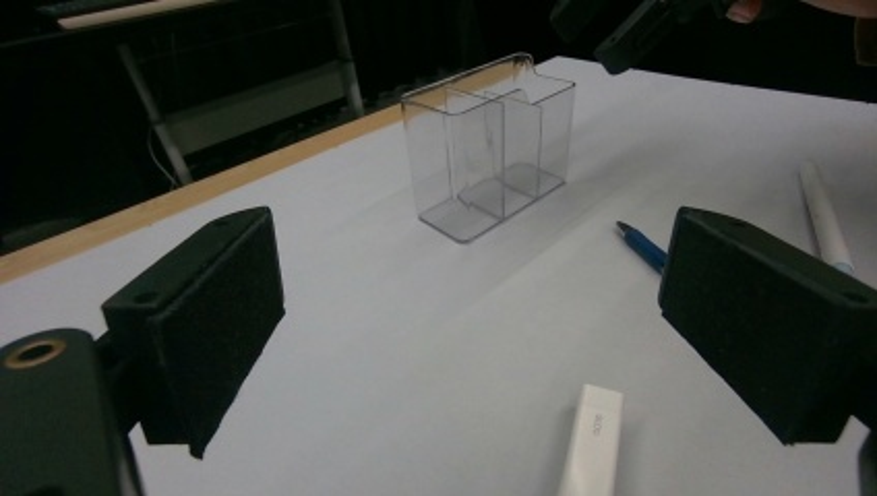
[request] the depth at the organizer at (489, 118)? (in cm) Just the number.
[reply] 29.5
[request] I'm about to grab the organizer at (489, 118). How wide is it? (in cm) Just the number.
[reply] 13.0
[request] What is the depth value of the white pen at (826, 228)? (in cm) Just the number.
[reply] 29.2
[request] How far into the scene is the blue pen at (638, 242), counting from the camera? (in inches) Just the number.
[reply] 12.0
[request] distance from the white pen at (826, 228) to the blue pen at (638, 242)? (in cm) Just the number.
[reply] 11.9
